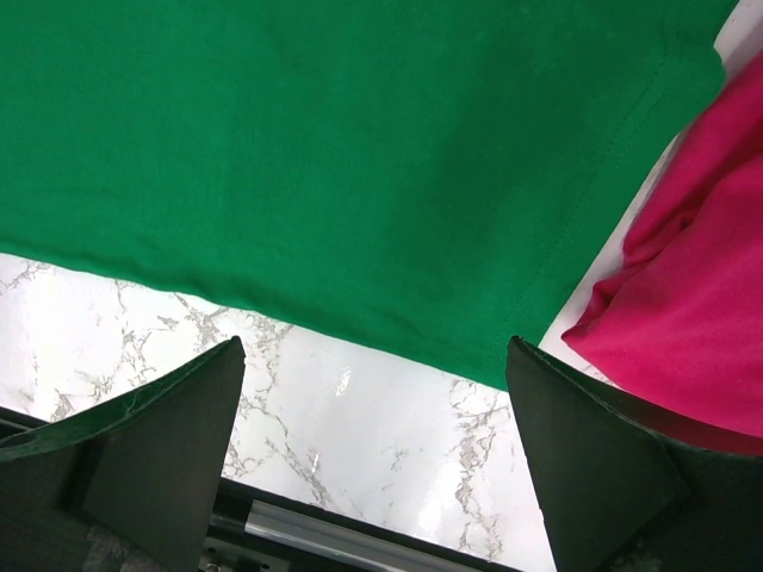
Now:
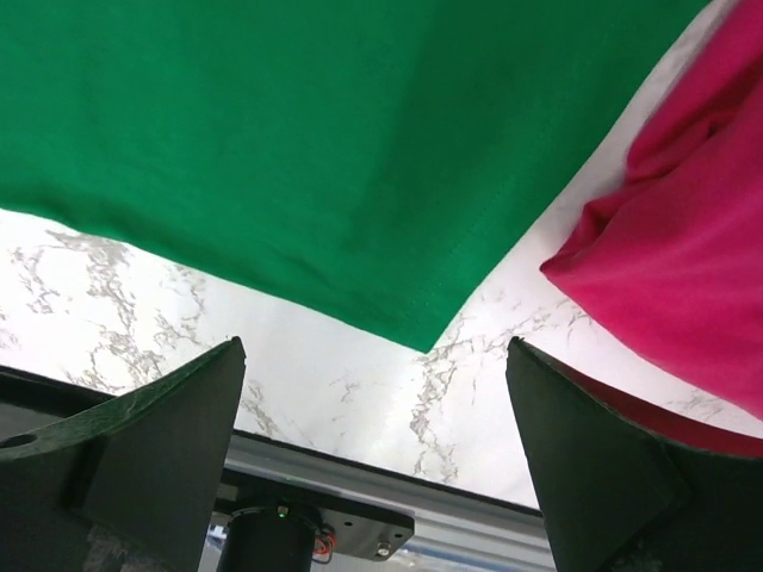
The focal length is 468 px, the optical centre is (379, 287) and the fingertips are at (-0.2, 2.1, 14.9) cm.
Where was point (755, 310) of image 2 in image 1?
[753, 369]
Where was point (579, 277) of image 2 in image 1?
[595, 342]
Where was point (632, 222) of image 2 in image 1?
[631, 296]
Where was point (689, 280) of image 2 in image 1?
[688, 343]
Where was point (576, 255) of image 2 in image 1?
[590, 325]
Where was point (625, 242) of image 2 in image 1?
[627, 312]
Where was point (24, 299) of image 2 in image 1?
[127, 375]
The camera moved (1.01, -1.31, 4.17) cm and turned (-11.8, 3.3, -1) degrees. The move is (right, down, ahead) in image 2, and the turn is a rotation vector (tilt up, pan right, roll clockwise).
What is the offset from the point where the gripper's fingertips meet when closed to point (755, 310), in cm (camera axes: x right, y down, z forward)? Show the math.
Match in image 1: (753, 369)
Lens distortion: small
Without the rotation = (753, 369) rotated by (11.8, -3.3, 1) degrees = (705, 276)
Parallax in x = 705 - 755 = -50 px
Pixels from centre = 705 - 379 = 326 px
Depth = (focal length × move right - pixels from centre × move ahead) / parallax = (468 × 1.01 - 326 × 4.17) / (-50) = (472.68 - 1359.42) / (-50) = -886.74 / (-50) = 17.7 cm
Right of the camera ≈ 14.5 cm
Down from the camera ≈ 0.9 cm
From the fingertips = (right, down, depth) - fingertips = (14.5, 0.9, 17.7) - (-0.2, 2.1, 14.9) = (14.7, -1.2, 2.8) cm
Is that point where the fingertips would close? no
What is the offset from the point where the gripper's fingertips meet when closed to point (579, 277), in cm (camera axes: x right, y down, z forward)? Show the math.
Match in image 1: (595, 342)
Lens distortion: small
Without the rotation = (595, 342) rotated by (11.8, -3.3, 1) degrees = (562, 249)
Parallax in y = 249 - 277 = -28 px
Pixels from centre = 249 - 287 = -38 px
Depth = (focal length × move down - pixels from centre × move ahead) / parallax = (468 × (-1.31) - (-38) × 4.17) / (-28) = (-613.08 - (-158.46)) / (-28) = -454.62 / (-28) = 16.2 cm
Right of the camera = (x - centre x) × depth / focal length = (579 - 379) × 16.2 / 468 = 6.9 cm
Down from the camera = (y - centre y) × depth / focal length = (277 - 287) × 16.2 / 468 = -0.3 cm
From the fingertips = (right, down, depth) - fingertips = (6.9, -0.3, 16.2) - (-0.2, 2.1, 14.9) = (7.1, -2.4, 1.3) cm
Is that point where the fingertips would close? no
